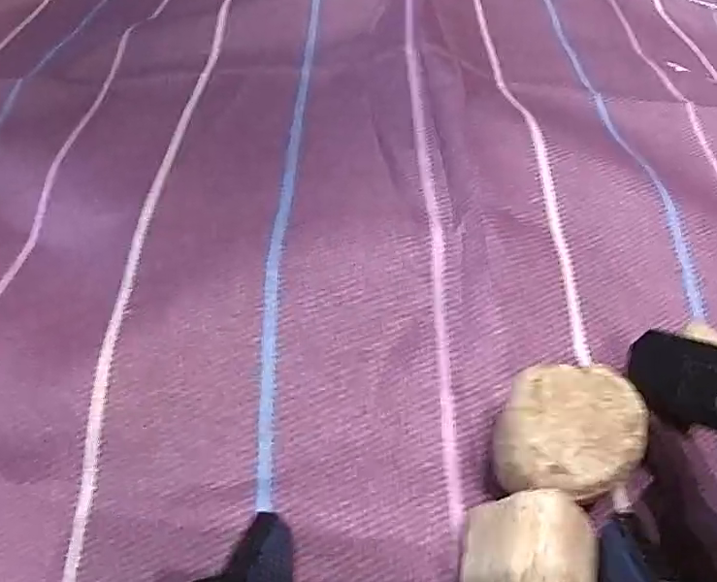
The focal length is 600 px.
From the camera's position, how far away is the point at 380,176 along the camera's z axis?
7.23 inches

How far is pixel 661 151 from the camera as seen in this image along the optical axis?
209 millimetres

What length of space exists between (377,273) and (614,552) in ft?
0.309

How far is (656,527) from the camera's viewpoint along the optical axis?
0.121 m

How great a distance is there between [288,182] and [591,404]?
114 mm

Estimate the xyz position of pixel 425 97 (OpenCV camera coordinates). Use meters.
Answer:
(0.022, -0.069, 0.204)

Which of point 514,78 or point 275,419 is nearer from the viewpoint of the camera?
point 275,419

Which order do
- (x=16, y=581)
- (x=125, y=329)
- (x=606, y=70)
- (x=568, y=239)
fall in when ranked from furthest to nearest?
(x=606, y=70) > (x=568, y=239) > (x=125, y=329) > (x=16, y=581)

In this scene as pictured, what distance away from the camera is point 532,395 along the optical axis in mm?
116

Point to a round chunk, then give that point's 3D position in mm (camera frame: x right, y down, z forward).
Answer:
(571, 431), at (43, 28, 112)

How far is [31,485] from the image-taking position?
0.122 metres

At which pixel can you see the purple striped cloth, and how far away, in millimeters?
(276, 181), 185 millimeters

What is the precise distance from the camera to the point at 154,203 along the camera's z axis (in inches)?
7.01

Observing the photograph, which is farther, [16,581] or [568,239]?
[568,239]

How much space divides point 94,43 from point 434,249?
203 millimetres

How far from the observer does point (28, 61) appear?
0.240 metres

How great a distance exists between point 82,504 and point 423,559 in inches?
3.10

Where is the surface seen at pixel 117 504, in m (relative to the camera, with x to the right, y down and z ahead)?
(-0.056, 0.046, 0.122)

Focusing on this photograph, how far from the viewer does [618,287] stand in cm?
16.4
